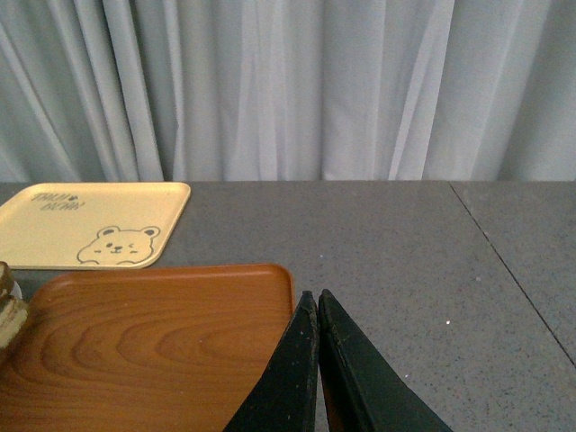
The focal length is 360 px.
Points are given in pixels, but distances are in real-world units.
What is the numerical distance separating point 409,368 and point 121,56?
0.59m

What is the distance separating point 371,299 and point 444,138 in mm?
345

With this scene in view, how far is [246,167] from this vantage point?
66.7 centimetres

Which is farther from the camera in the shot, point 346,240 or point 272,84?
point 272,84

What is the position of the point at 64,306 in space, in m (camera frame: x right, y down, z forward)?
(-0.267, 0.103, 0.423)

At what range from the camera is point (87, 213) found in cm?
59.3

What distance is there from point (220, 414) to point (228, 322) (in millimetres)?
102

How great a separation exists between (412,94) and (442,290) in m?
0.31

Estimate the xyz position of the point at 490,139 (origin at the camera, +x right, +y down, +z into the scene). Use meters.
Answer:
(0.361, -0.143, 0.633)

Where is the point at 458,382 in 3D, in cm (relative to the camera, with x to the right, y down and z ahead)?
(16.2, 15.4, 33.8)

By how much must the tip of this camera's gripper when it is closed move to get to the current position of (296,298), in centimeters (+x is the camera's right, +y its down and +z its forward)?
(0.2, 7.1, 32.8)

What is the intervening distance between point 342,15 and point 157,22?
27.8cm

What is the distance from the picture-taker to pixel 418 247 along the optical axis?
0.51 metres

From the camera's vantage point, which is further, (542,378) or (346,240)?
(346,240)

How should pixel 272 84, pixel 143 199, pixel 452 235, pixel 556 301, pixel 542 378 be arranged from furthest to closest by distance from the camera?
pixel 143 199, pixel 272 84, pixel 452 235, pixel 556 301, pixel 542 378

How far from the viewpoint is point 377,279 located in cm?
45.5

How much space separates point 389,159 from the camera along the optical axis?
0.64 meters

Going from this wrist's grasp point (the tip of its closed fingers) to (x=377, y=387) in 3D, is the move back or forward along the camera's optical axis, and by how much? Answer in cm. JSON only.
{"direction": "back", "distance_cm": 3.6}

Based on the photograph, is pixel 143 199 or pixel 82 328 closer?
pixel 82 328

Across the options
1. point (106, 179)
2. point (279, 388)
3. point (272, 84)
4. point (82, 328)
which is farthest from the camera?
point (106, 179)

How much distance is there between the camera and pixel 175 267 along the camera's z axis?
460 millimetres

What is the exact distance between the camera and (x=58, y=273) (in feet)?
1.56

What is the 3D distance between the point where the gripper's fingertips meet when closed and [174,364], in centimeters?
30.8

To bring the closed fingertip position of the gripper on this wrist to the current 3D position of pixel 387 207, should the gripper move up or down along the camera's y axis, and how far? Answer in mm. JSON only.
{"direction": "up", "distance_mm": 44}

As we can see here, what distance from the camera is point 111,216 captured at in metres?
0.58

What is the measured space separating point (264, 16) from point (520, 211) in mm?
509

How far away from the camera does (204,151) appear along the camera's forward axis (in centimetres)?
67.0
